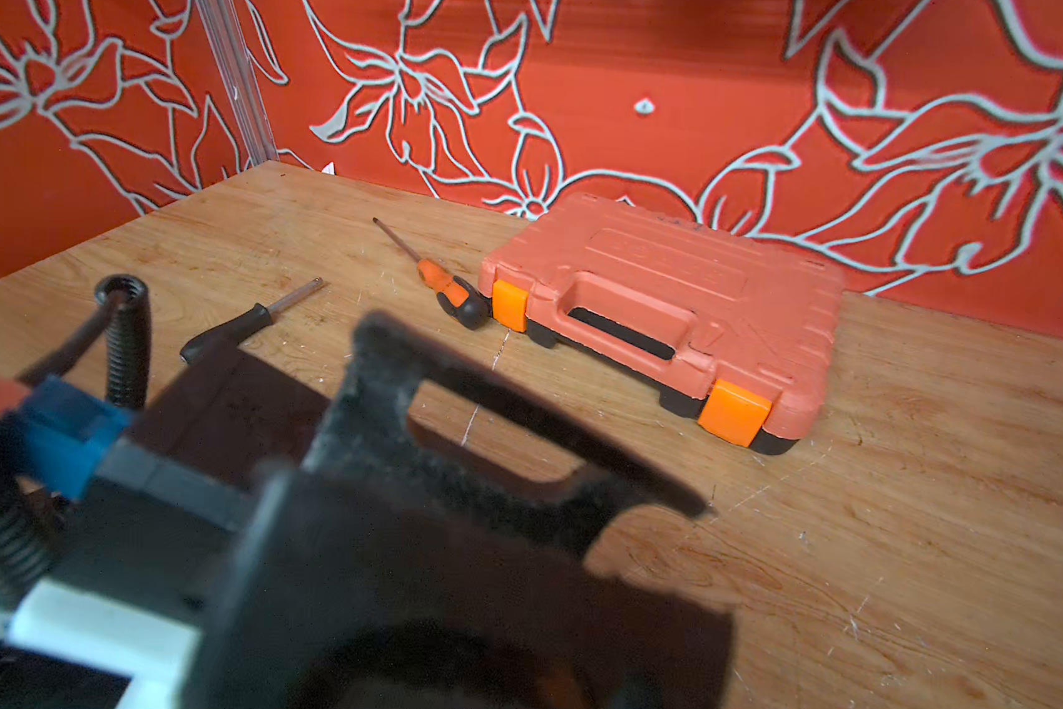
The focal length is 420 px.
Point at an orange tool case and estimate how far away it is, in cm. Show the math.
Pixel: (702, 306)
Edge pixels: (490, 253), (826, 369)
Span in the image = sqrt((826 - 490)^2 + (369 - 253)^2) = 355 px
Actual span ≈ 26.3 cm
Distance from the camera = focal length * actual span / span in the image = 420 * 26.3 / 355 = 31.1 cm
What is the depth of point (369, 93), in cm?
60.8
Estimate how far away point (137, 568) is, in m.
0.06
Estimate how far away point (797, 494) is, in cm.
27.5
